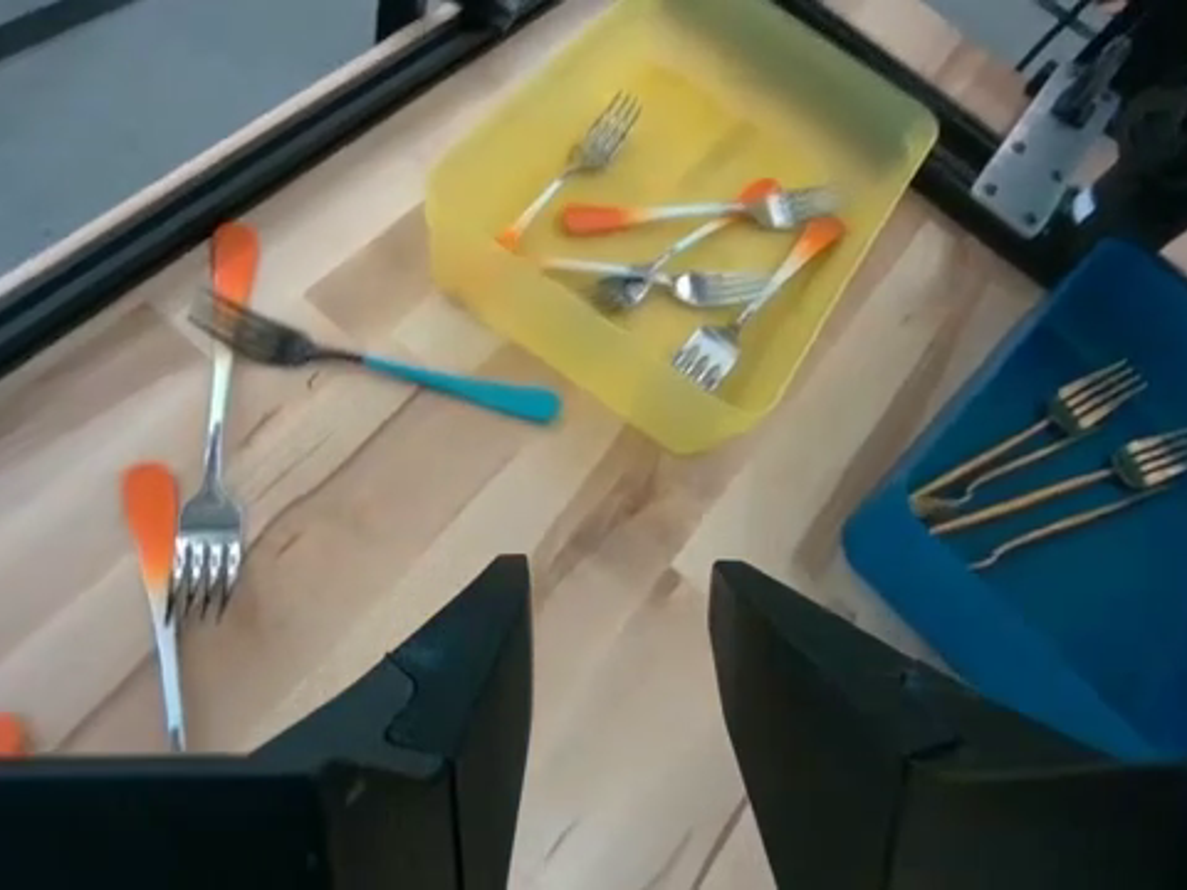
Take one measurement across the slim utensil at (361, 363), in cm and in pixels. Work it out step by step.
Physical size: about 17.7 cm
Endpoints: (190, 317), (555, 417)
Size in pixels = sqrt((555 - 190)^2 + (417 - 317)^2) = 378 px
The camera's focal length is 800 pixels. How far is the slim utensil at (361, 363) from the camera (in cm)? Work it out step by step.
Depth = focal length * physical size / size in pixels = 800 * 17.7 / 378 = 37.5 cm
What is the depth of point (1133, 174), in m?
0.448
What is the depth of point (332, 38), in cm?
159.9
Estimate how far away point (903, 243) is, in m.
0.497
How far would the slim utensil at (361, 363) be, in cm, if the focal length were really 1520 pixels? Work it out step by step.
Depth = focal length * physical size / size in pixels = 1520 * 17.7 / 378 = 71.2 cm
